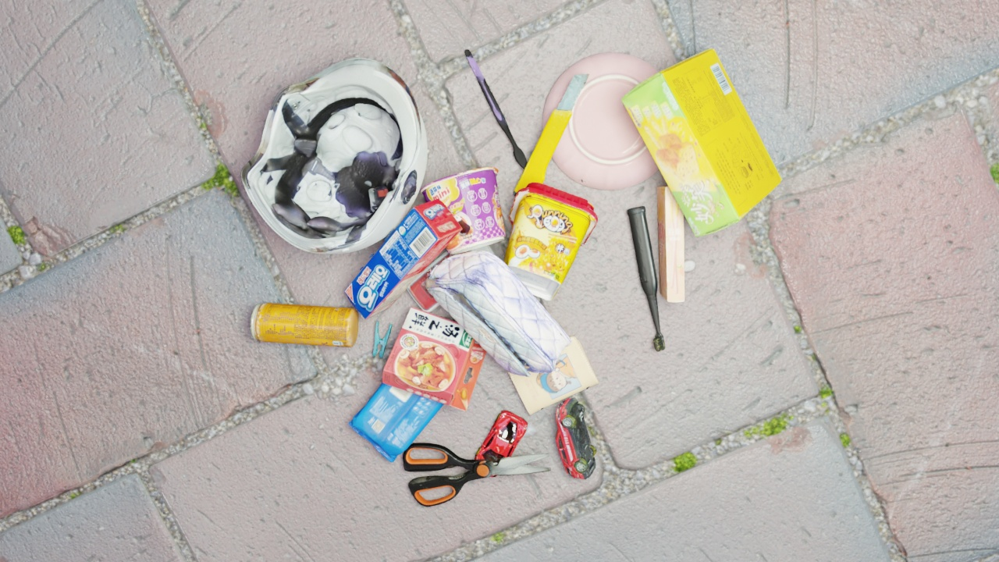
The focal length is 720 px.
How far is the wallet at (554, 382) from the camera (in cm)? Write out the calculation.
Edge pixels: (517, 393), (588, 358)
Actual size ~ 11.7 cm
Apparent size = sqrt((588 - 517)**2 + (393 - 358)**2) = 79 px
Distance from the camera = focal length * actual size / apparent size = 720 * 11.7 / 79 = 106.6 cm
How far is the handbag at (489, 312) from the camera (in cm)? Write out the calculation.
Edge pixels: (447, 257), (553, 370)
Actual size ~ 21.0 cm
Apparent size = sqrt((553 - 447)**2 + (370 - 257)**2) = 155 px
Distance from the camera = focal length * actual size / apparent size = 720 * 21.0 / 155 = 97.5 cm
